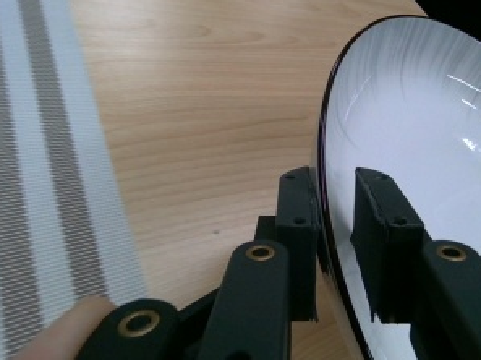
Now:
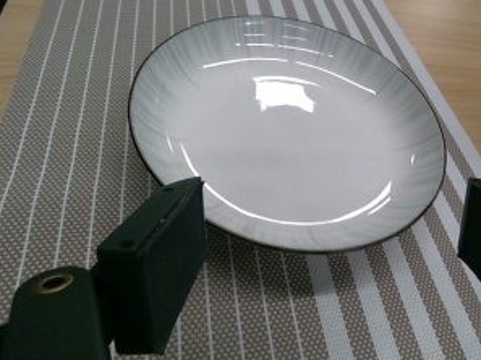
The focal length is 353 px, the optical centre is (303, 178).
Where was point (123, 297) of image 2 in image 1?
on the gripper
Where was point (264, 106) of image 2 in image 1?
out of view
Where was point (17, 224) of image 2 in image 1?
out of view
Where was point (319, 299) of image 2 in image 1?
out of view
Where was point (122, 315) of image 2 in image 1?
on the gripper
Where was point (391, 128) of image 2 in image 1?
out of view
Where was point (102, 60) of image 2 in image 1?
out of view
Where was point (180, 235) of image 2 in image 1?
on the gripper
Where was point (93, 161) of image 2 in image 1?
out of view
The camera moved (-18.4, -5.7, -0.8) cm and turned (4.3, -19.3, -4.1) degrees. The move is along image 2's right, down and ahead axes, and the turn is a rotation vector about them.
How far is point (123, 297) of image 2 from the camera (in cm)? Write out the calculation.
Match in image 1: it moves with the camera, so can't triangulate
Depth by eye ≈ 6.4 cm
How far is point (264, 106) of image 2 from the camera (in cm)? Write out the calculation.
Match in image 1: out of view, so can't triangulate
Depth by eye ≈ 23.8 cm
